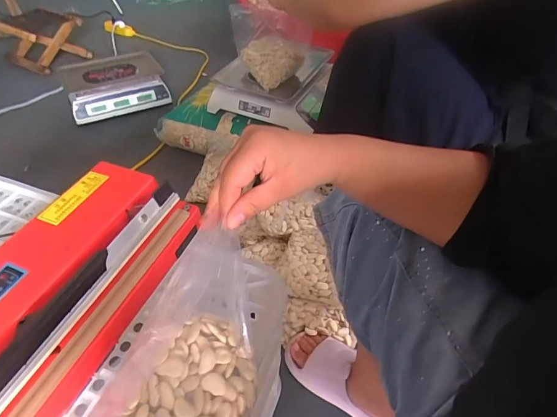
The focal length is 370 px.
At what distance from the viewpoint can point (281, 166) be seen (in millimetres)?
293

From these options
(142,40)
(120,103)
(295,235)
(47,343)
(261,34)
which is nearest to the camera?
(47,343)

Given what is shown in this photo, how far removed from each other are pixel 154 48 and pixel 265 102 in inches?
49.84

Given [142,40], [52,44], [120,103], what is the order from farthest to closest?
[142,40] → [52,44] → [120,103]

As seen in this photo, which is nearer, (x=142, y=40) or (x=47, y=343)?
(x=47, y=343)

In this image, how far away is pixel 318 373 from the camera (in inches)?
25.63

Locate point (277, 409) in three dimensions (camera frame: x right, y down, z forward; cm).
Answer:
(-0.2, 35.6, 65.2)

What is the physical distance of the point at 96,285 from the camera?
0.352m

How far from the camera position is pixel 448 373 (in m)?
0.376

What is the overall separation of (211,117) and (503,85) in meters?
0.742

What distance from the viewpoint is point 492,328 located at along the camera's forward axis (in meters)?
0.359

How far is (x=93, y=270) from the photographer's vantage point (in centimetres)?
35.2

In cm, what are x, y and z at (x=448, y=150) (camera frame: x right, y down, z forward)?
(16.5, -5.6, 36.4)

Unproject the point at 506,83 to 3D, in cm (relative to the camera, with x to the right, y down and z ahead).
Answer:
(38.6, -21.2, 63.9)

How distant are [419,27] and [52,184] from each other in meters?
1.155

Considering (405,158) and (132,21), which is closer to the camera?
(405,158)

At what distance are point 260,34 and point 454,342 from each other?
92.5 cm

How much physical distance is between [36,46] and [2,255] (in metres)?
1.769

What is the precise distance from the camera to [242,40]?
106.5 cm

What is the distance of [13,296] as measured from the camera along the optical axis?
1.115 ft

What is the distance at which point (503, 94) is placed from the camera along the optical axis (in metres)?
0.652

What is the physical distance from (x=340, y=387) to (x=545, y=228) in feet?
1.459

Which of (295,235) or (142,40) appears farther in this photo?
(142,40)
